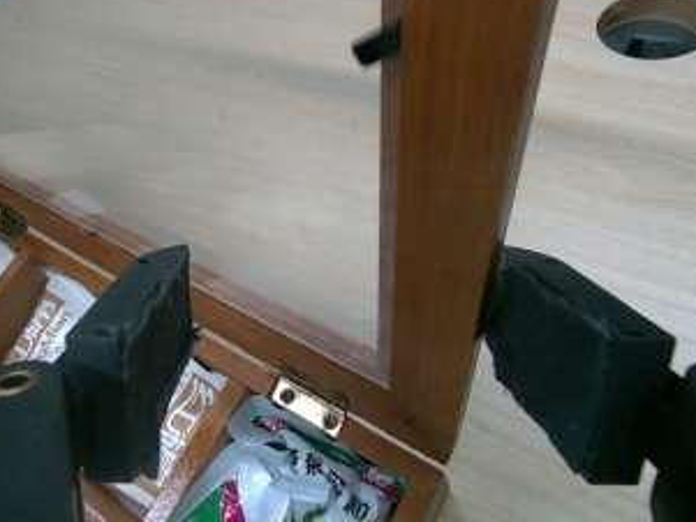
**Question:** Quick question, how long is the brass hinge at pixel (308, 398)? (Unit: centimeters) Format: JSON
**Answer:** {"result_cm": 2.4}

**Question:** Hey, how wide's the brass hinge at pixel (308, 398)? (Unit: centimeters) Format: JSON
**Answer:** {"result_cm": 1.1}

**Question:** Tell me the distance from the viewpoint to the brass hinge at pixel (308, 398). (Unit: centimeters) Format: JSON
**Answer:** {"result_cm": 15.3}

